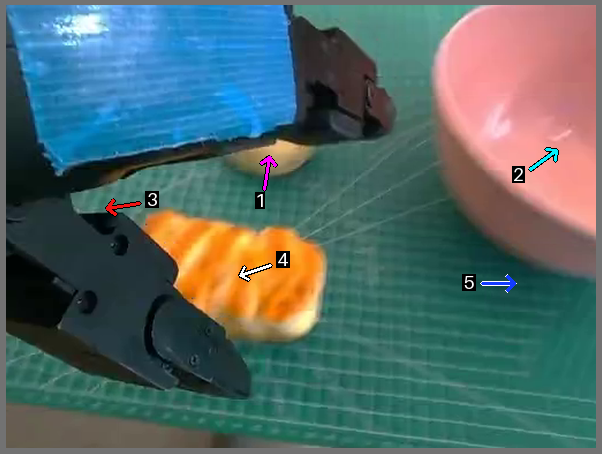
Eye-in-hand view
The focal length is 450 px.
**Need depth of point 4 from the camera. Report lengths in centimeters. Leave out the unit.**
23.3

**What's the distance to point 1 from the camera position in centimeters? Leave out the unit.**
30.5

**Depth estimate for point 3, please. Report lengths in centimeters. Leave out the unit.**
30.6

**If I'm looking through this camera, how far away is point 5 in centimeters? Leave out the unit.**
27.9

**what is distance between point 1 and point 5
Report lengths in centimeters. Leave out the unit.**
17.6

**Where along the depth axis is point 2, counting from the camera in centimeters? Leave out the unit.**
31.3

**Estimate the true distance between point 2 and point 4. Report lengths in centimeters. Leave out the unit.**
23.8

